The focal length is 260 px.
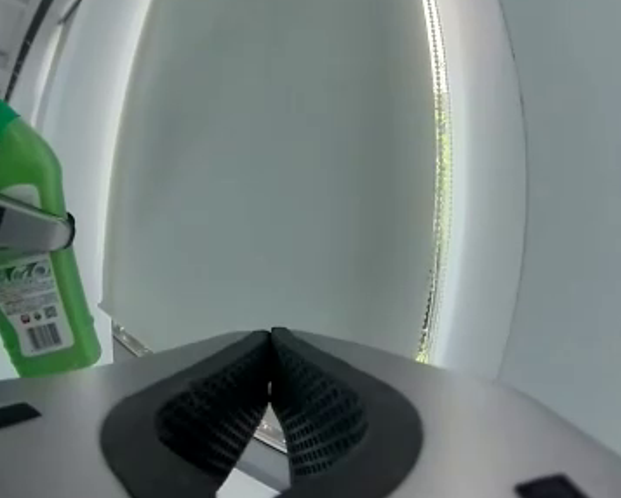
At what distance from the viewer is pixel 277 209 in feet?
1.22

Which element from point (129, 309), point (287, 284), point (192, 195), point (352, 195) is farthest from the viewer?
point (129, 309)

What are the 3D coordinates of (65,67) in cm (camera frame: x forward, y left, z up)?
(44.4, 70.8, 50.6)

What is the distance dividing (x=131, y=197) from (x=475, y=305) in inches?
27.60

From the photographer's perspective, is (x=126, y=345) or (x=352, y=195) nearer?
(x=352, y=195)

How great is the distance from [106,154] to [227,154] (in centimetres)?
49.5

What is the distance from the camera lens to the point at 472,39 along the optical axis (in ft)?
0.77

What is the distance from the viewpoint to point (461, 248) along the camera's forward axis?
0.914ft

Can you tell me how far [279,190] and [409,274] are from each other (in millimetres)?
204

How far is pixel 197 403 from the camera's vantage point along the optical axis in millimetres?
73

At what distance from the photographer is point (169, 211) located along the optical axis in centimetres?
47.7

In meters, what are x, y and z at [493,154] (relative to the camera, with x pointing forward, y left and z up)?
(0.252, -0.203, 0.094)

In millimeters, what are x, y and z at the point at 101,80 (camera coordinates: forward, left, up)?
(506, 592, 464)

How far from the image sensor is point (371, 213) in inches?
12.46

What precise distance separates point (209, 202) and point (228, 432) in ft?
1.30

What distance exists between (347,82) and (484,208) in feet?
0.75

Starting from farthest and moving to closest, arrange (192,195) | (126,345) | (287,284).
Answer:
(126,345) → (192,195) → (287,284)

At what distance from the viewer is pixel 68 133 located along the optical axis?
478 mm

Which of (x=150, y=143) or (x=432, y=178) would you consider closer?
(x=432, y=178)

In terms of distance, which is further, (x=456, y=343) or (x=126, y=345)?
(x=126, y=345)

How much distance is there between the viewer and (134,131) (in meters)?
0.54

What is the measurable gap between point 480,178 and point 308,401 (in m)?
0.28

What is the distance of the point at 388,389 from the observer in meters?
0.08
